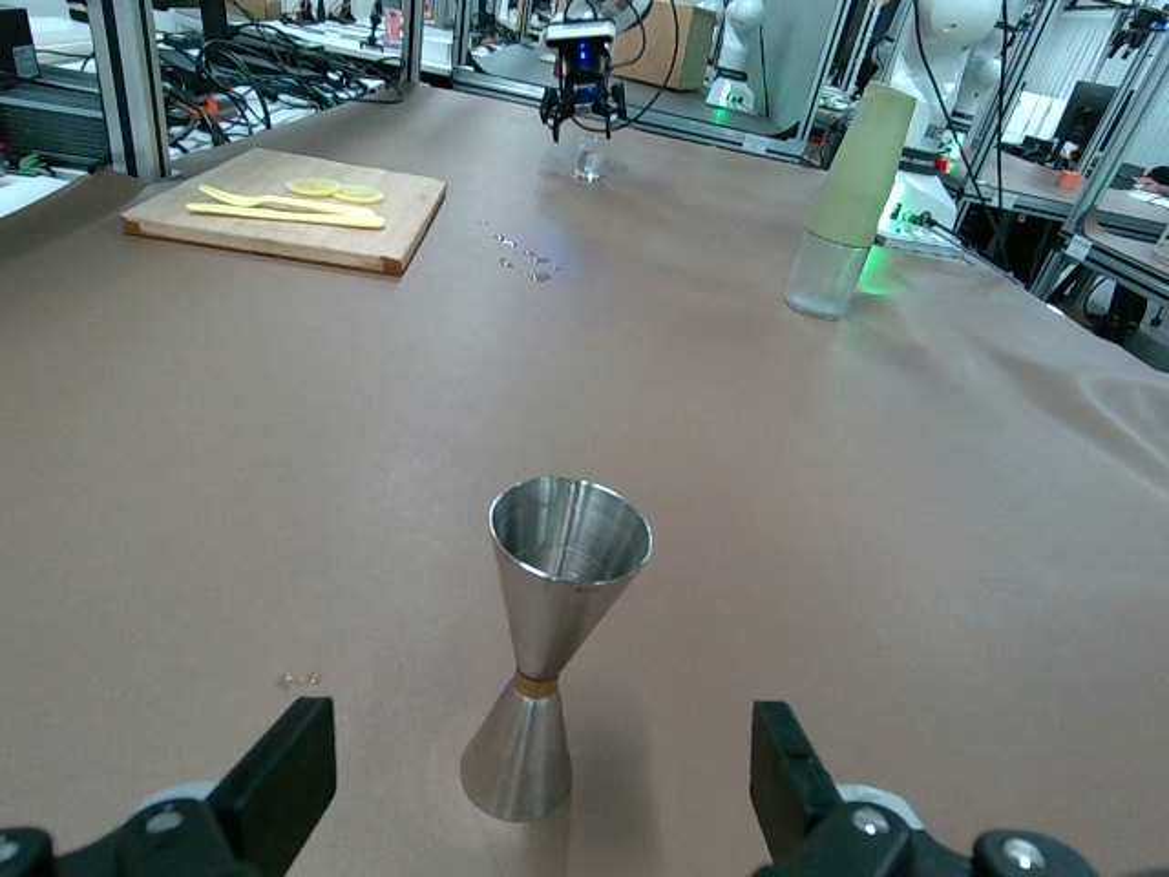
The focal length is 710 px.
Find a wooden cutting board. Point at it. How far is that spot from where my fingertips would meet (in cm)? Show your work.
Where the fingertips would meet: at (546, 713), depth ~ 16.4 cm
Wooden cutting board: at (258, 172), depth ~ 79.2 cm
Forward = object depth - fingertip depth = 79.2 - 16.4 = 62.8 cm
Right of the fingertips ~ -36.5 cm
Down from the fingertips ~ -37.1 cm
Straight-line distance = sqrt(forward**2 + right**2 + down**2) = sqrt(62.8**2 + (-36.5)**2 + (-37.1)**2) = 81.6 cm
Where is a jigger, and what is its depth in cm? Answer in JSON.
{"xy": [574, 543], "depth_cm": 22.2}
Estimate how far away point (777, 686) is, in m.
0.320
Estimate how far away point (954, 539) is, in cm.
45.2
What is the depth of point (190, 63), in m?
1.099
